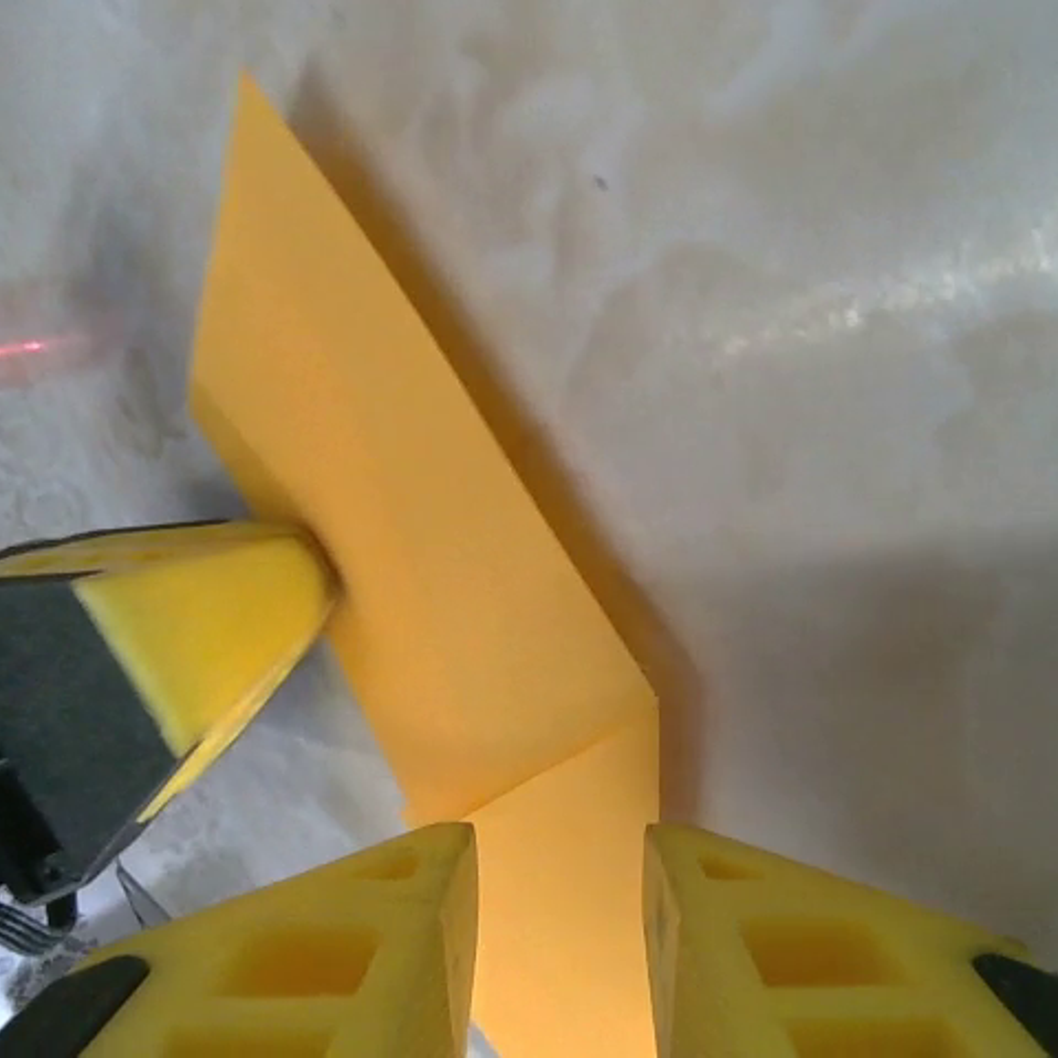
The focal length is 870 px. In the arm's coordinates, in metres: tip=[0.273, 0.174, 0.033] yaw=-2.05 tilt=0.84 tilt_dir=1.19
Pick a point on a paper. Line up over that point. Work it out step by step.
Paper: pixel (424, 574)
Going straight down, the gripper lands at: (711, 752)
Offset right in the image ≈ -0.054 m
Offset up in the image ≈ 0.004 m
Image right, in the arm's axes = (cos(yaw), sin(yaw)) = (cos(-2.05), sin(-2.05)) = (-0.461, -0.887)
Image up, in the arm's axes = (-sin(yaw), cos(yaw)) = (0.887, -0.461)
Move = offset right × image right + offset up × image up = -0.054 × (-0.461, -0.887) + 0.004 × (0.887, -0.461) = (0.028, 0.046) m
Goal = tip + move = (0.273, 0.174) + (0.028, 0.046) = (0.301, 0.220) m
Length of the move = √(0.028² + 0.046²) = 0.054 m
Lined up to begin with (within 0.02 m)? 0.054 ≥ 0.02, so no
